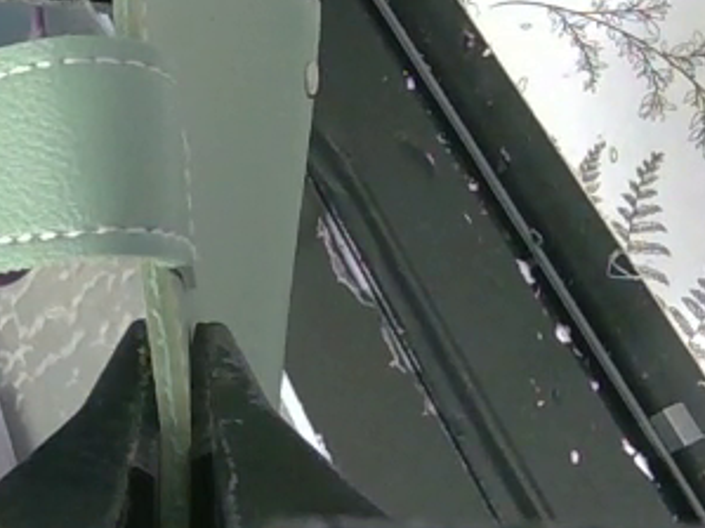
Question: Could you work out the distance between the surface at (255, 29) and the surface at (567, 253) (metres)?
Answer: 0.245 metres

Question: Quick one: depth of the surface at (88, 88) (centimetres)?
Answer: 9.1 centimetres

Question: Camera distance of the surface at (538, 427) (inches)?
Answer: 15.3 inches

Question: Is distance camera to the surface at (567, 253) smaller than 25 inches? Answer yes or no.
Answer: yes

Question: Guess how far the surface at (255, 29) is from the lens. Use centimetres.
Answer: 15.9 centimetres

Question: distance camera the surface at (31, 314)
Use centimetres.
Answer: 56.2 centimetres

